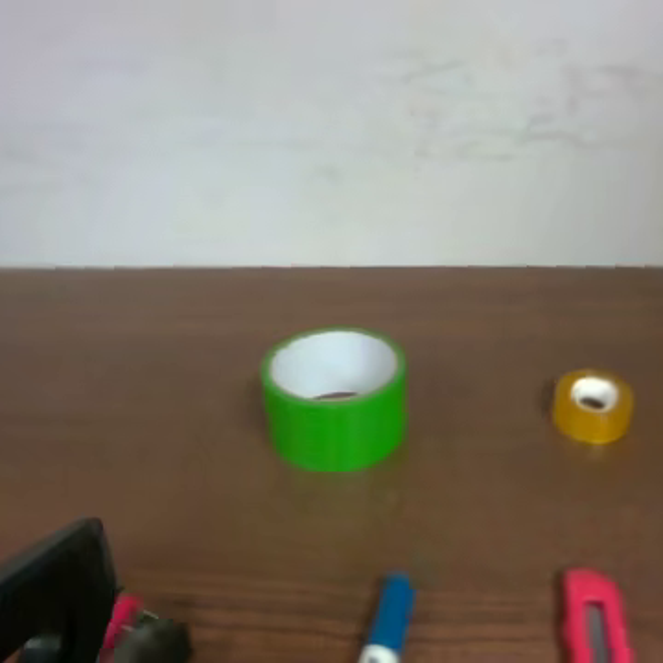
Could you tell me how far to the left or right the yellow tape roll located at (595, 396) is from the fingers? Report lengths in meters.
0.130 meters to the right.
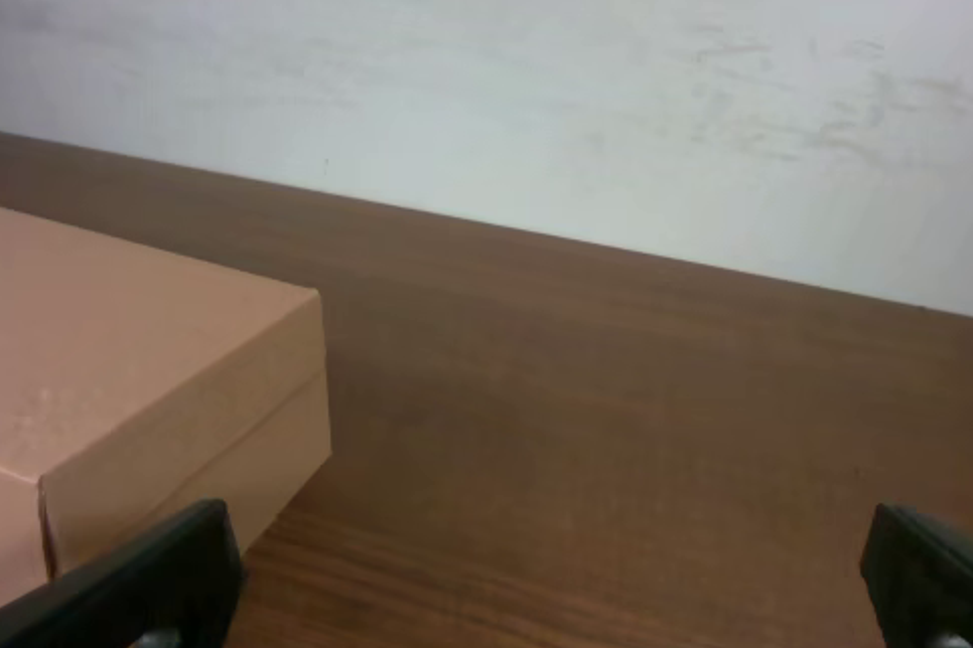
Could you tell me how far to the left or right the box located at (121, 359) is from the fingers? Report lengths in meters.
0.156 meters to the left.
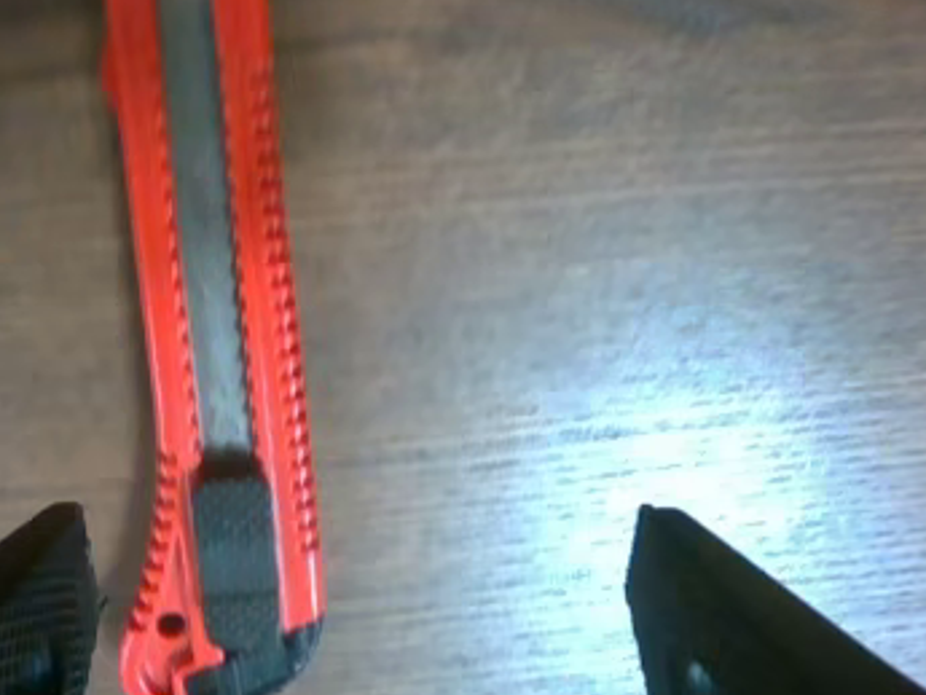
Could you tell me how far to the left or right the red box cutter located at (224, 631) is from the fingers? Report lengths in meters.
0.026 meters to the left.
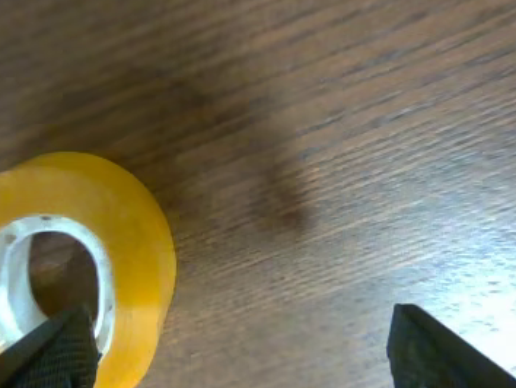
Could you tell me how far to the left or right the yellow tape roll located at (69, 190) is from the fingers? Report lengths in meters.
0.036 meters to the left.
